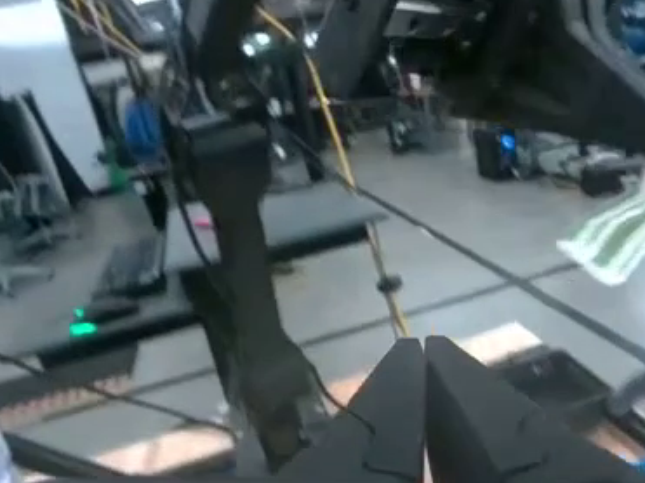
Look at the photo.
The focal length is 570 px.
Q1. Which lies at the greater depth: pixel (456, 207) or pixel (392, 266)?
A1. Between pixel (456, 207) and pixel (392, 266), the more distant from the lens is pixel (456, 207).

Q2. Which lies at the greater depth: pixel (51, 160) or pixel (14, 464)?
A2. Between pixel (51, 160) and pixel (14, 464), the more distant from the lens is pixel (51, 160).

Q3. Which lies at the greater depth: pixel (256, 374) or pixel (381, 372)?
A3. Between pixel (256, 374) and pixel (381, 372), the more distant from the lens is pixel (256, 374).

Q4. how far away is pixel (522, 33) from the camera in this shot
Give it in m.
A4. The depth of pixel (522, 33) is 0.19 m.

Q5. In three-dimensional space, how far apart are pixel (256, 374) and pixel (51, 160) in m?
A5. In the real scene, pixel (256, 374) and pixel (51, 160) are separated by 5.37 m, point to point.

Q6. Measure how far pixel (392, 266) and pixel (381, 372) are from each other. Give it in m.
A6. Going straight from pixel (392, 266) to pixel (381, 372) covers 3.59 m.

